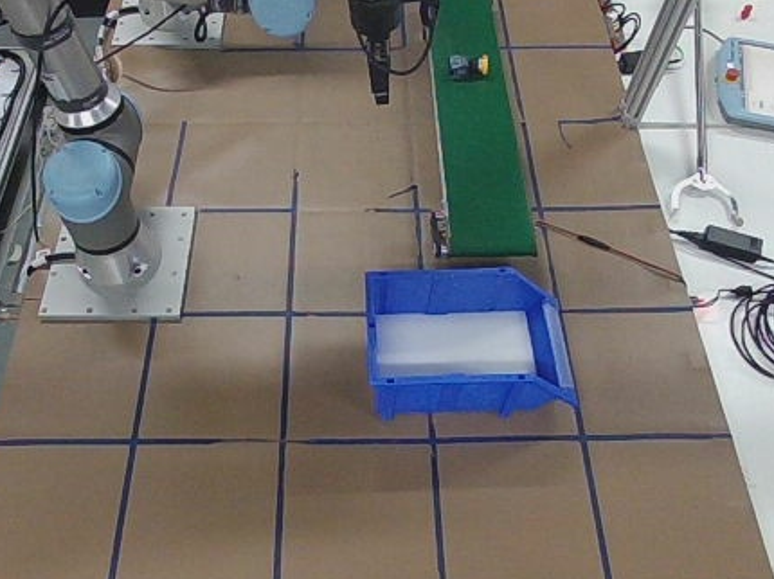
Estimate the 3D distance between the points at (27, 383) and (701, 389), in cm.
112.4
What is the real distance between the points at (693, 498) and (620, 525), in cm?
12.5
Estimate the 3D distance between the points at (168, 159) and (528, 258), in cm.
75.3
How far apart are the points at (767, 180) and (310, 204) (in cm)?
98.5
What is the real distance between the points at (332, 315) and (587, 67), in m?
0.869
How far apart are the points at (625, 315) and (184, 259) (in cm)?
80.3
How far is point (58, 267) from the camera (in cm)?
121.9
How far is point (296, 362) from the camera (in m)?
1.134
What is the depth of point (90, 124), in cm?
106.3
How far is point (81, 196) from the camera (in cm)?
101.9
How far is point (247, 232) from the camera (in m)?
1.273
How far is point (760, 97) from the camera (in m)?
1.518
